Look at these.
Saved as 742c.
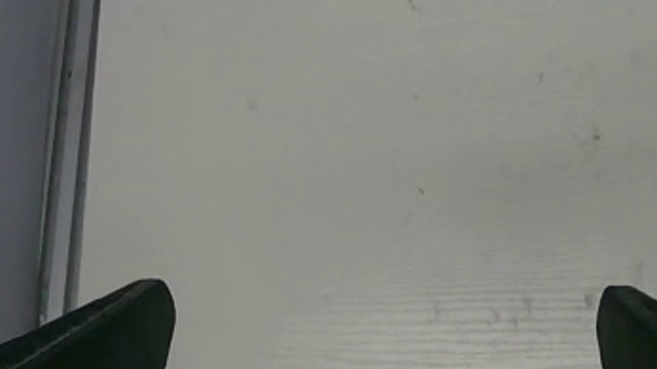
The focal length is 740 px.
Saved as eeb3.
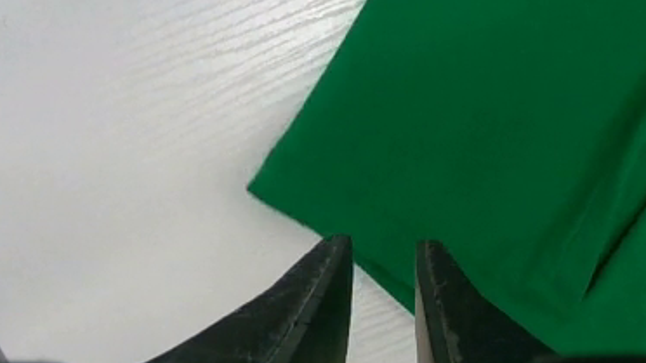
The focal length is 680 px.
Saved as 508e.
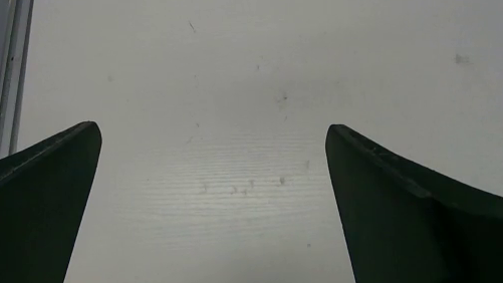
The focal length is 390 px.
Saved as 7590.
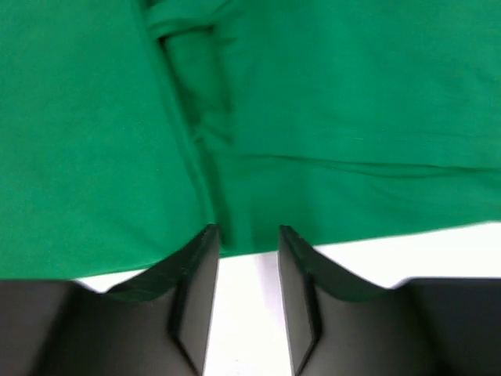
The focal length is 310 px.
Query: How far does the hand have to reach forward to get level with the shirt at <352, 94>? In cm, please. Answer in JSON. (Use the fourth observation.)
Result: {"estimate_cm": 8}
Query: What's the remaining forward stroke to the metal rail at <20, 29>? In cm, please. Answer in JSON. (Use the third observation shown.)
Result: {"estimate_cm": 27}
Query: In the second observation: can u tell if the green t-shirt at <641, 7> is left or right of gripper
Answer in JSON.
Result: {"estimate": "right"}
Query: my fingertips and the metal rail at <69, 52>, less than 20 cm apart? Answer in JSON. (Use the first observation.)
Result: {"estimate": false}
